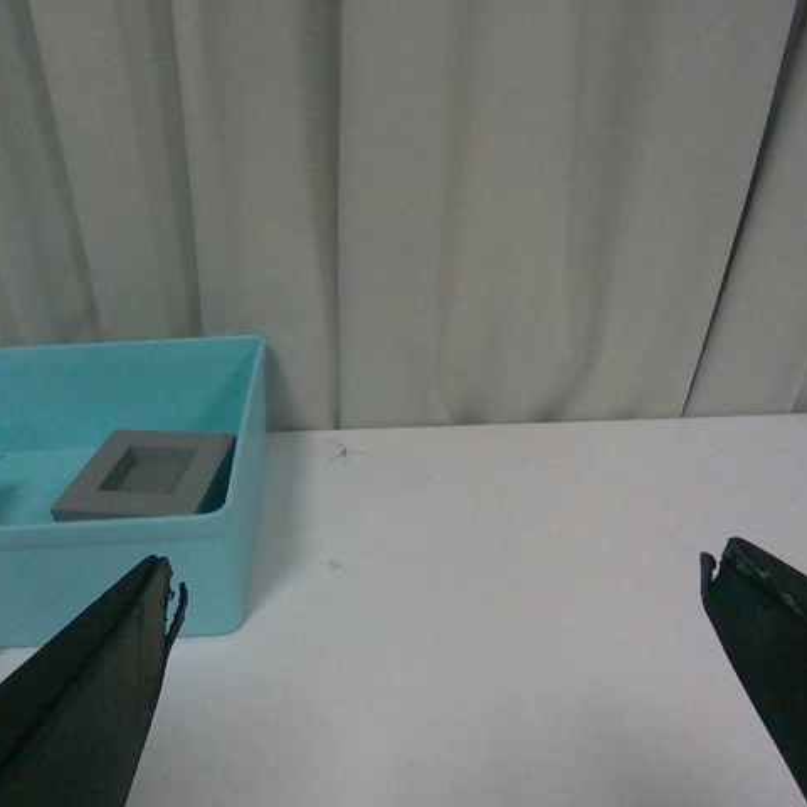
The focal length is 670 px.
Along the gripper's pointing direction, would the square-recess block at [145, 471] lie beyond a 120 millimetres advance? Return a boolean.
true
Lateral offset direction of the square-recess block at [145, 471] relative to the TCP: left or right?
left
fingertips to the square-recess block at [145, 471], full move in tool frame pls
left 154 millimetres, down 190 millimetres, forward 292 millimetres
